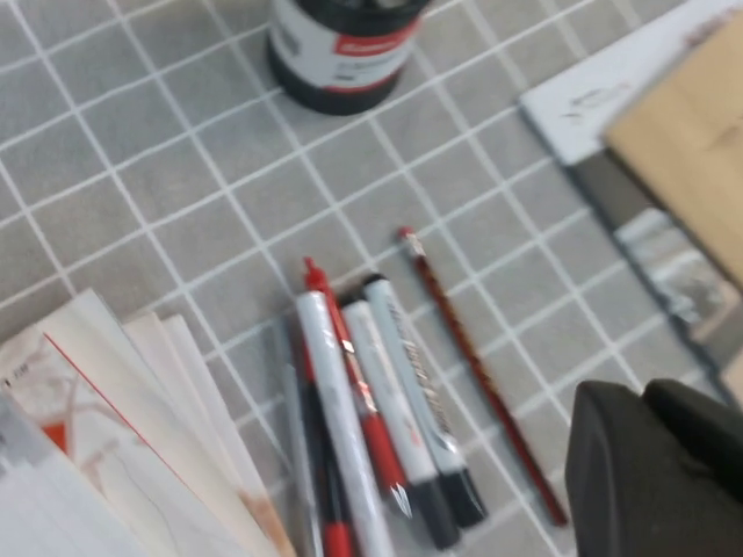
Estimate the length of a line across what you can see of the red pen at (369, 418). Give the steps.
Real span ~ 13.5 cm
Edges: (309, 257), (405, 514)
Apparent span = sqrt((405 - 309)**2 + (514 - 257)**2) = 274 px
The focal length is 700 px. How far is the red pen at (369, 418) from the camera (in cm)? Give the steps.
Distance from the camera = focal length * real span / apparent span = 700 * 13.5 / 274 = 34.5 cm
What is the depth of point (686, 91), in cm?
40.4
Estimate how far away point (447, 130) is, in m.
0.395
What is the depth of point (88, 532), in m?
0.315
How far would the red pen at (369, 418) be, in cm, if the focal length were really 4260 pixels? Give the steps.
Distance from the camera = focal length * real span / apparent span = 4260 * 13.5 / 274 = 209.9 cm
